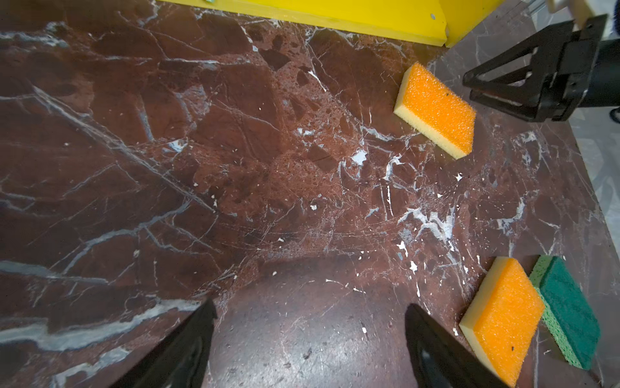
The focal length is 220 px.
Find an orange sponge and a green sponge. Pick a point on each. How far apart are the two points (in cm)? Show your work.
Orange sponge: pixel (429, 107), depth ≈ 27.3 cm
Green sponge: pixel (560, 318), depth ≈ 28.0 cm
Difference in the image plane ≈ 30.5 cm
Depth difference = 28.0 − 27.3 = 0.7 cm
Straight-line distance = √(difference in the image plane² + depth difference²) = √(30.5² + 0.7²) = 30.5 cm
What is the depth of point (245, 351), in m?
0.16
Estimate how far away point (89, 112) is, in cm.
15.7
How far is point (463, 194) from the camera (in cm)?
29.1
